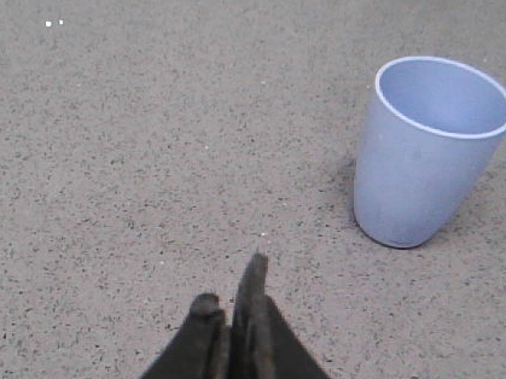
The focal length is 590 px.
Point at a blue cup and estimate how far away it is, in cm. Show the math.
Pixel: (420, 175)
Opposite edges: (363, 228), (465, 64)
Apparent span = sqrt((465 - 363)^2 + (228 - 64)^2) = 193 px
True span: about 11.8 cm
Distance from the camera = focal length * true span / apparent span = 590 * 11.8 / 193 = 36.1 cm
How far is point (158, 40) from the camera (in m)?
0.552
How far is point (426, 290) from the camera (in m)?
0.369
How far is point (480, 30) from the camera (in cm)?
62.4
